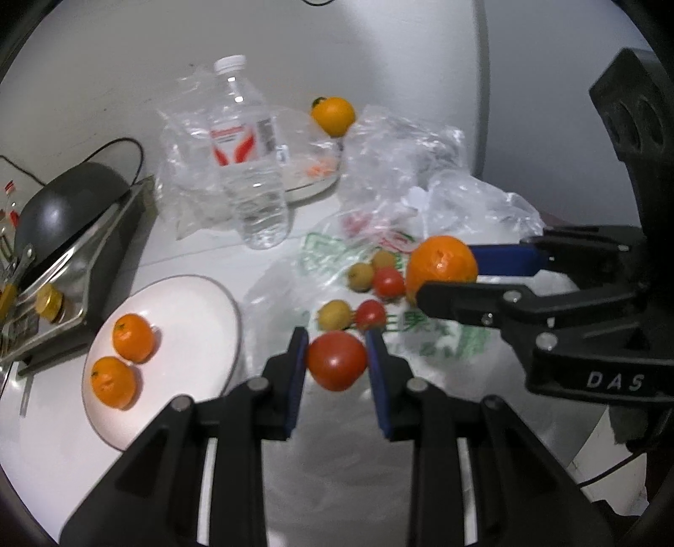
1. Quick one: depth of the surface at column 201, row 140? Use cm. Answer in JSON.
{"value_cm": 24.0}
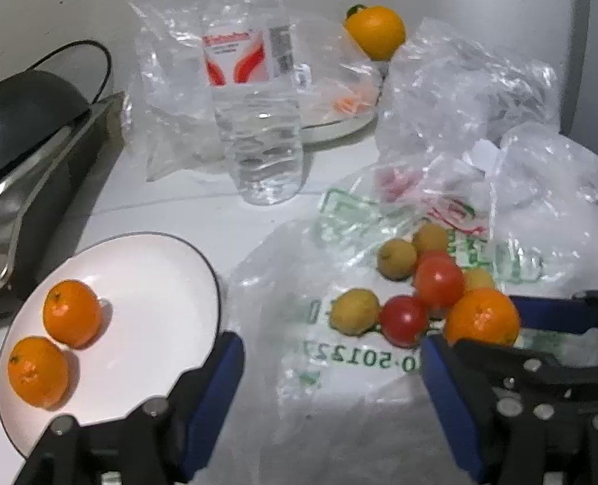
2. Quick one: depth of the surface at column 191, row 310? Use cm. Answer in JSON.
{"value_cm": 20.0}
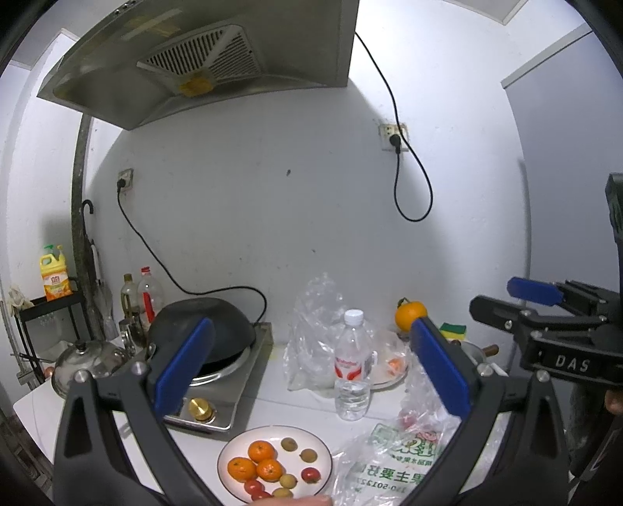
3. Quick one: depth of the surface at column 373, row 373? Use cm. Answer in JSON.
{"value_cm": 45.4}
